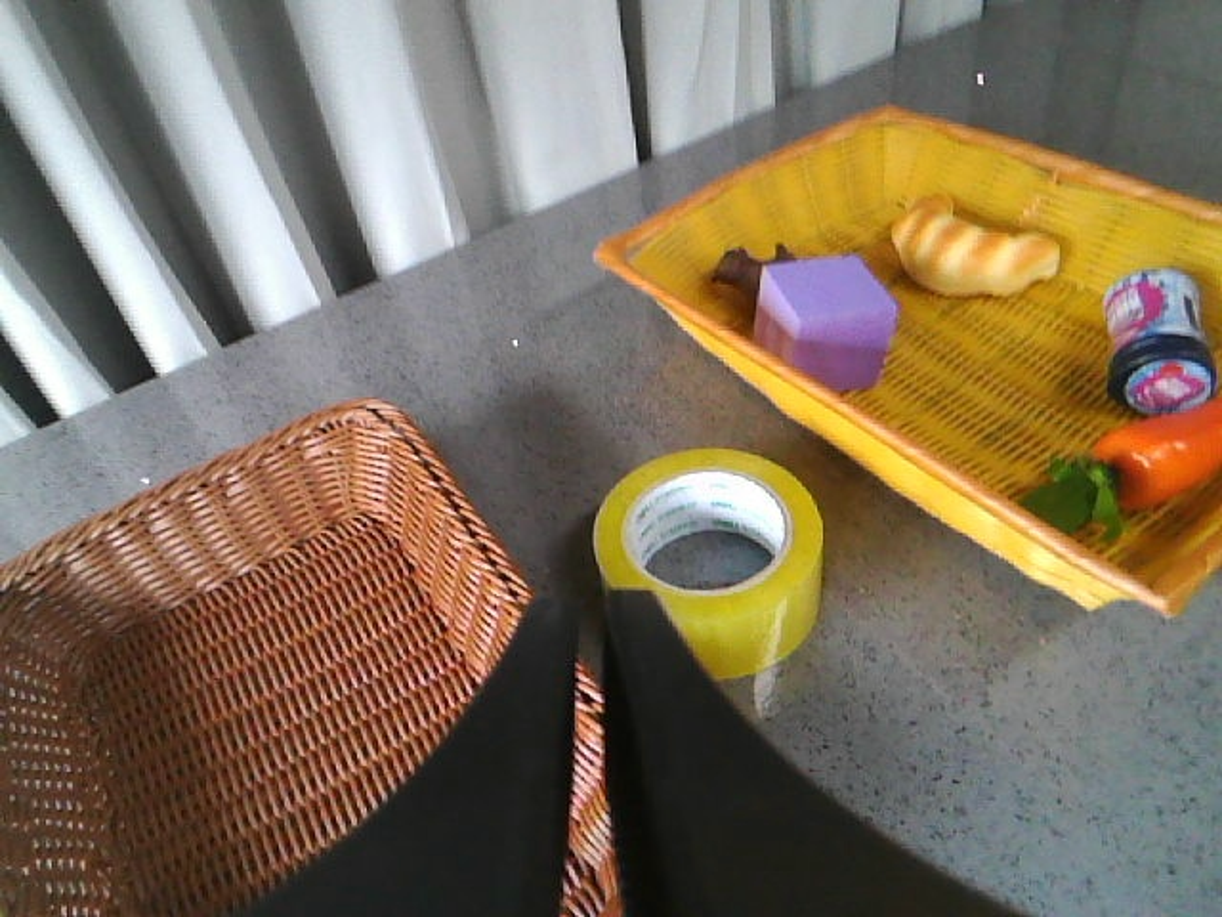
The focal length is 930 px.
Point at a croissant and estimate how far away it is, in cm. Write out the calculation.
Pixel: (951, 256)
Edges: (895, 225), (1033, 280)
Apparent size = √((1033 − 895)² + (280 − 225)²) = 149 px
Physical size ≈ 9.8 cm
Depth = focal length × physical size ÷ apparent size = 930 × 9.8 ÷ 149 = 61.2 cm
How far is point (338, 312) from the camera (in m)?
0.711
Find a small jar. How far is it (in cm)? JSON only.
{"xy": [1159, 373], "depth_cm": 49.1}
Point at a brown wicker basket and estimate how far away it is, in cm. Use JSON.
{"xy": [239, 650], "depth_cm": 48.4}
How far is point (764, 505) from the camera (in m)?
0.467
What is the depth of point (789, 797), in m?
0.070
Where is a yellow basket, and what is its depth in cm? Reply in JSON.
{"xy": [990, 390], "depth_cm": 53.6}
